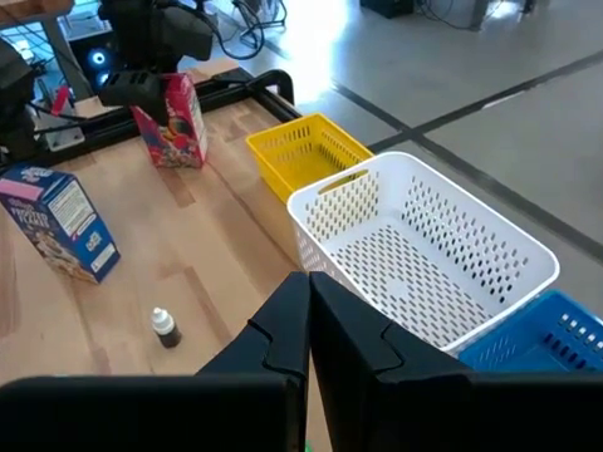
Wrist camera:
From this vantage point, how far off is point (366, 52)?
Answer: 285.0 centimetres or so.
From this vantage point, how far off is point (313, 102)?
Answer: 240.1 centimetres or so.
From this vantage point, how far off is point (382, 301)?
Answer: 39.9 centimetres or so.
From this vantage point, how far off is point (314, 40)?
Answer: 304.0 centimetres or so.
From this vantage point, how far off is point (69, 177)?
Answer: 36.1 centimetres or so.
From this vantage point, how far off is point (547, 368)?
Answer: 35.0 centimetres or so.
